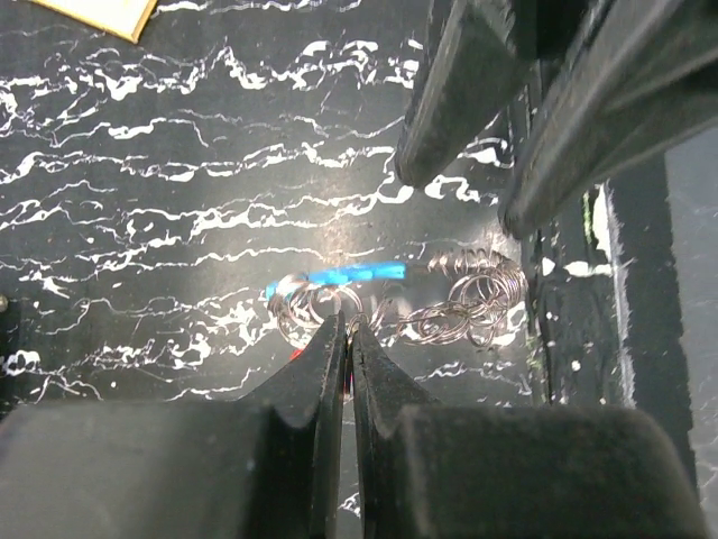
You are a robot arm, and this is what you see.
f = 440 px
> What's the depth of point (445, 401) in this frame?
Approx. 407 mm
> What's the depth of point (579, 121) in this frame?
Approx. 102 mm
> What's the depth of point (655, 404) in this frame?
Approx. 387 mm
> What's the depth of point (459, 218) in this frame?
Approx. 425 mm
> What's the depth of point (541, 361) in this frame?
Approx. 405 mm
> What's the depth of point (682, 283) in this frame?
Approx. 396 mm
